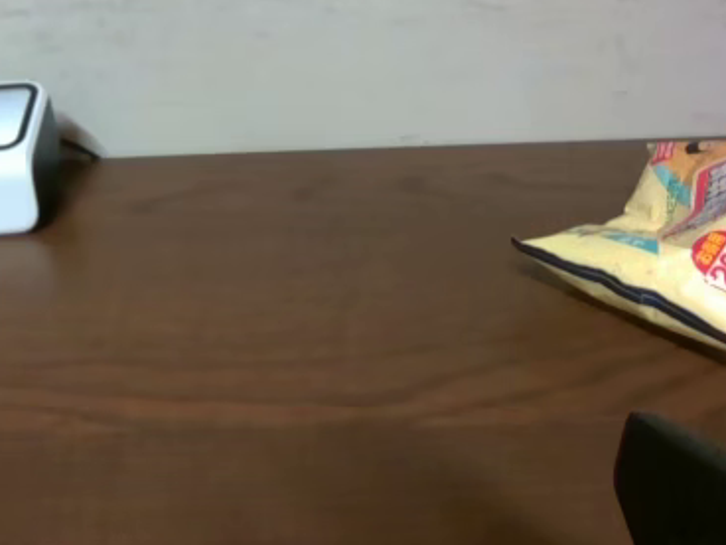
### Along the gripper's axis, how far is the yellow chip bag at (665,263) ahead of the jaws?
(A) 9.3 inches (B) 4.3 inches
A

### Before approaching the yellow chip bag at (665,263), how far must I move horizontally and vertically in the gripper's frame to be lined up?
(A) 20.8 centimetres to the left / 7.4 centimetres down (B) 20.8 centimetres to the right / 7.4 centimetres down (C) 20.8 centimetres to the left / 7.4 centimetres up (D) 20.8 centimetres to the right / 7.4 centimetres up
B

